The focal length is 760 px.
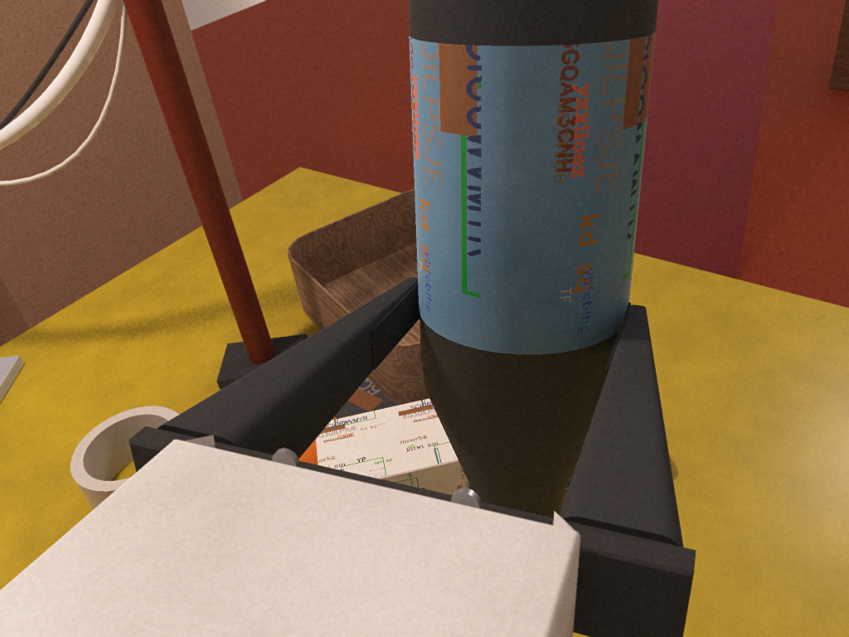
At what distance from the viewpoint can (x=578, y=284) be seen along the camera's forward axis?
187 mm

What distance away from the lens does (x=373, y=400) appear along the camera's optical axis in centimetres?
71.6

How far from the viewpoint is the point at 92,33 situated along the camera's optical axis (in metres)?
0.569

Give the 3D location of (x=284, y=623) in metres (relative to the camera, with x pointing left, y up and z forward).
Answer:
(0.018, -0.039, 0.097)

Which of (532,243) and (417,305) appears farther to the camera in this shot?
(417,305)

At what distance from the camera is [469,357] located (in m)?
0.200

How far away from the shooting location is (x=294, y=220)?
3.355 ft

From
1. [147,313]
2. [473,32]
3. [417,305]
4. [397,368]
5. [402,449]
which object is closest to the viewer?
[473,32]

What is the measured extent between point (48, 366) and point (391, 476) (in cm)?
51.1

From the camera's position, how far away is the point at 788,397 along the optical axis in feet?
2.133

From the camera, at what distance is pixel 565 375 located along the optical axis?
198mm

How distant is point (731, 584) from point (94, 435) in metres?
0.521

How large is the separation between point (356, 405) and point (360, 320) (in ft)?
1.718

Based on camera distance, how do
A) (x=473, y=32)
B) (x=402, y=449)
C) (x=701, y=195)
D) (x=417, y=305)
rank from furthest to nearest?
(x=701, y=195)
(x=402, y=449)
(x=417, y=305)
(x=473, y=32)

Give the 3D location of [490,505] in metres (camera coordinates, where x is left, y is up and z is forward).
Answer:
(-0.011, -0.032, 0.128)

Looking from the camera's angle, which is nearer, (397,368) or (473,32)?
(473,32)

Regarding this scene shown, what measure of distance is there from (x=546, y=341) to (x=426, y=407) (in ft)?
1.191

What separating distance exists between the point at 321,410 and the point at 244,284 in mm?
550

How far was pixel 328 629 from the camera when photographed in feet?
0.316

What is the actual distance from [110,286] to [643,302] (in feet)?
2.105

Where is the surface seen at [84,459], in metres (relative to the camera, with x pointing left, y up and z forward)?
(0.286, -0.118, 0.637)

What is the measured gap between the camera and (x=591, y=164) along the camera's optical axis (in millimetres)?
175
